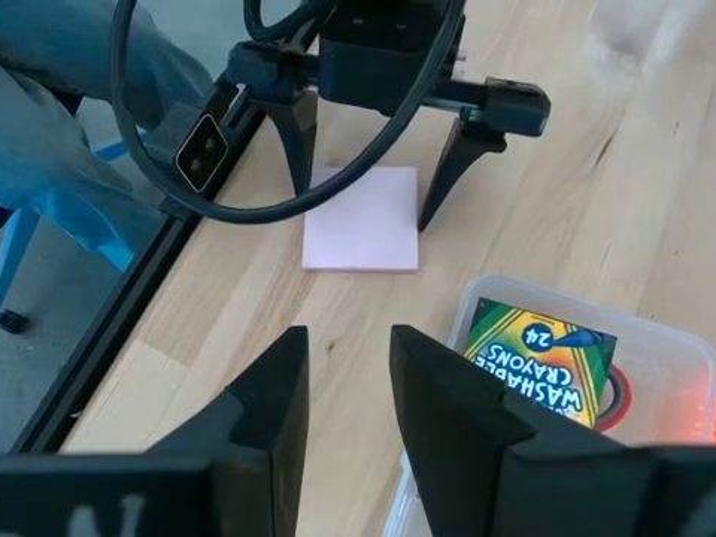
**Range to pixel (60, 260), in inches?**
46.8 inches

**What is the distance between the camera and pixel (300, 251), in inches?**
12.9 inches

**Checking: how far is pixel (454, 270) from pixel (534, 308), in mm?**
53 millimetres

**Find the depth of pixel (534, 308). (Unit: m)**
0.308 metres

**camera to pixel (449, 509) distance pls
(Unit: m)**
0.078 metres

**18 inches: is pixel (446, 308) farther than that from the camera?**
no

